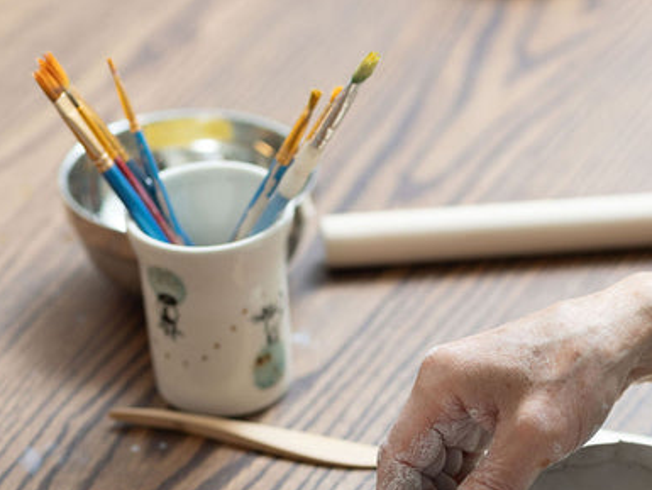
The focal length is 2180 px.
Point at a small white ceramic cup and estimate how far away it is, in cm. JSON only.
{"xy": [215, 297], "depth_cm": 101.5}
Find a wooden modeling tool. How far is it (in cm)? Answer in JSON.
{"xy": [258, 436], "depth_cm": 104.8}
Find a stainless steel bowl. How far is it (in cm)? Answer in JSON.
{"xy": [166, 151], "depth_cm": 116.0}
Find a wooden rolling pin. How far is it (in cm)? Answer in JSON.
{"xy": [605, 224], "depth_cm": 115.4}
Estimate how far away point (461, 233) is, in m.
1.15
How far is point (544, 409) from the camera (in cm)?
94.9
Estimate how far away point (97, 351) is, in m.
1.11
